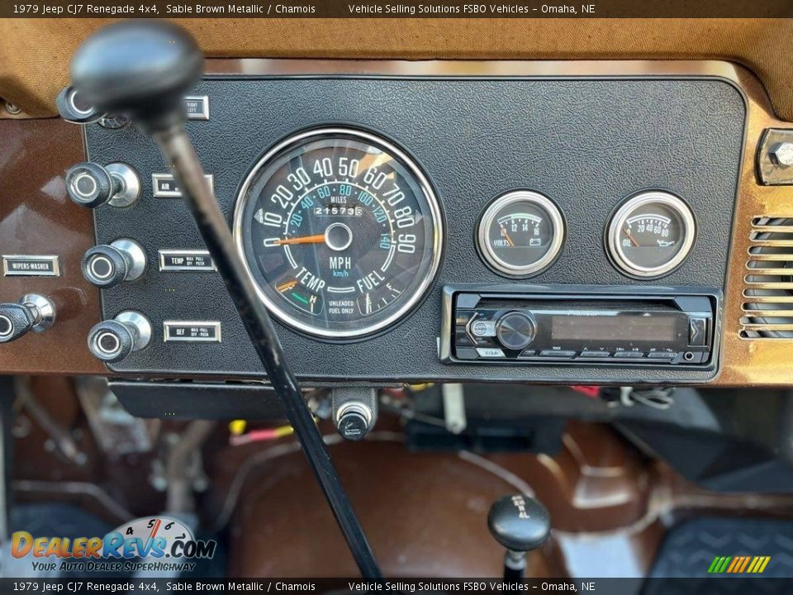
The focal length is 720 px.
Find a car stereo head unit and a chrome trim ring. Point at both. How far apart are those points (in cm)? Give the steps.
Car stereo head unit: at (581, 326), depth ≈ 49.1 cm
Chrome trim ring: at (424, 191), depth ≈ 49.6 cm
Difference in the image plane ≈ 14.0 cm
Depth difference = 49.6 − 49.1 = 0.5 cm
Straight-line distance = √(difference in the image plane² + depth difference²) = √(14.0² + 0.5²) = 14.0 cm
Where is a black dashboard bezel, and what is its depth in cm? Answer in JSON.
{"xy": [416, 316], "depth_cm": 51.2}
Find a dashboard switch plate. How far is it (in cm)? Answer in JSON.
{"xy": [172, 185], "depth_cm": 49.5}
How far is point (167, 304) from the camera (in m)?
0.514
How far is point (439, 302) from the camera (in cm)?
50.8
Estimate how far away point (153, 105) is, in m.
0.313
